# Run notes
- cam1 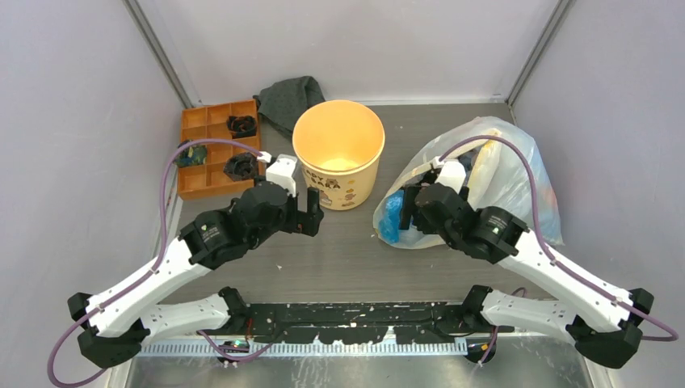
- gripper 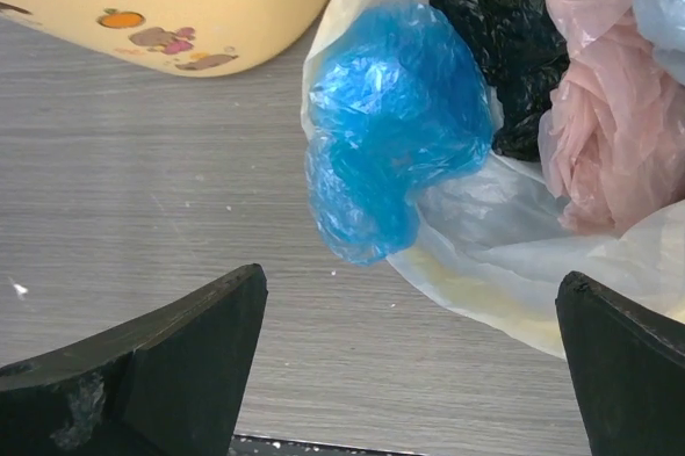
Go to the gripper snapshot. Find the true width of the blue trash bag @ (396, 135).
around 4.7 inches
